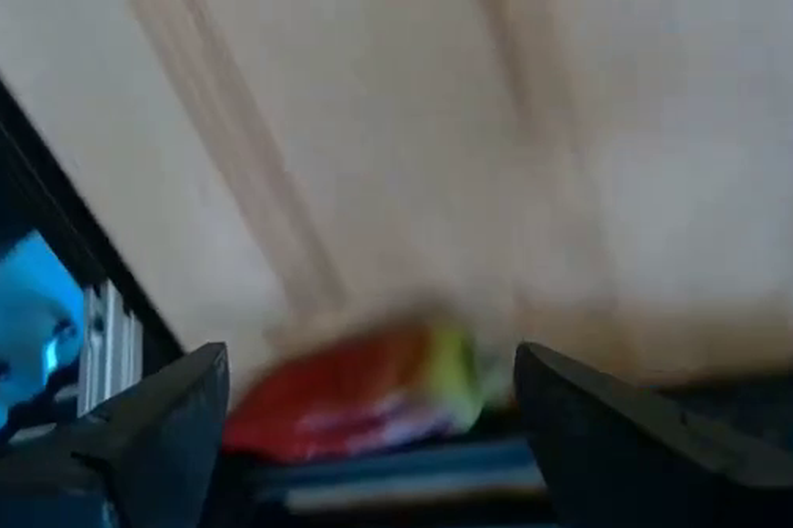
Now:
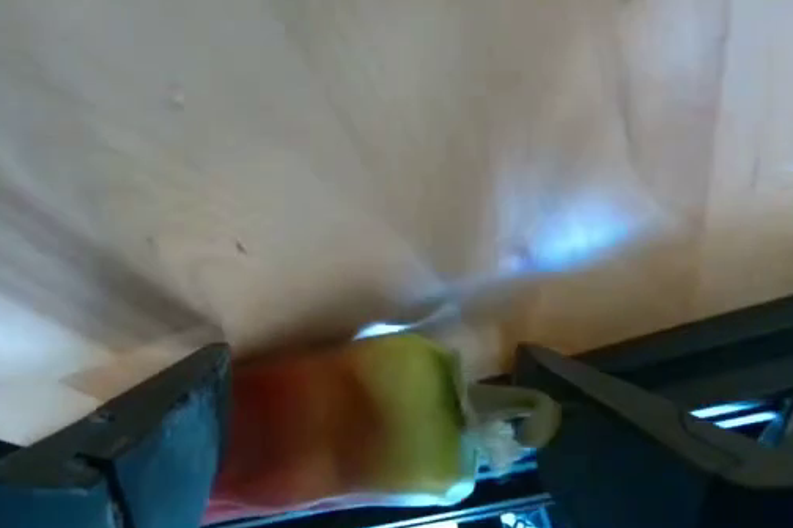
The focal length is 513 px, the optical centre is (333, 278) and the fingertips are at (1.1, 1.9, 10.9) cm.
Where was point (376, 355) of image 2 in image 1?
[435, 333]
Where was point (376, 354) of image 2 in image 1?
[435, 333]
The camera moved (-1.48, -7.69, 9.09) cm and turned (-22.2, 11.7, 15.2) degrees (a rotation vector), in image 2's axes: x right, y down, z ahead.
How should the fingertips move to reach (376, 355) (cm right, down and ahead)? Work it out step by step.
Match in image 1: (435, 333)
Lens distortion: small
Corrected for the turn = (435, 333) rotated by (22.2, -11.7, -15.2) degrees = (315, 117)
Parallax in y = 117 - 355 = -238 px
Pixels from centre = 117 - 278 = -161 px
Depth = (focal length · move down - pixels from centre · move ahead) / parallax = (513 · (-7.69) - (-161) · 9.09) / (-238) = (-3944.97 - (-1463.49)) / (-238) = -2481.48 / (-238) = 10.4 cm
Right of the camera = (x - centre x) · depth / focal length = (376 - 333) · 10.4 / 513 = 0.9 cm
Down from the camera = (y - centre y) · depth / focal length = (355 - 278) · 10.4 / 513 = 1.6 cm
Offset = (right, down, depth) - fingertips = (0.9, 1.6, 10.4) - (1.1, 1.9, 10.9) = (-0.2, -0.3, -0.5) cm
If I closed now, would that point be between the fingertips? yes
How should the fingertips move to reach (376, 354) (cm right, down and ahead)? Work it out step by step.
Match in image 1: (435, 333)
Lens distortion: small
Corrected for the turn = (435, 333) rotated by (22.2, -11.7, -15.2) degrees = (315, 117)
Parallax in y = 117 - 354 = -237 px
Pixels from centre = 117 - 278 = -161 px
Depth = (focal length · move down - pixels from centre · move ahead) / parallax = (513 · (-7.69) - (-161) · 9.09) / (-237) = (-3944.97 - (-1463.49)) / (-237) = -2481.48 / (-237) = 10.5 cm
Right of the camera = (x - centre x) · depth / focal length = (376 - 333) · 10.5 / 513 = 0.9 cm
Down from the camera = (y - centre y) · depth / focal length = (354 - 278) · 10.5 / 513 = 1.6 cm
Offset = (right, down, depth) - fingertips = (0.9, 1.6, 10.5) - (1.1, 1.9, 10.9) = (-0.2, -0.3, -0.4) cm
If I closed now, would that point be between the fingertips? yes
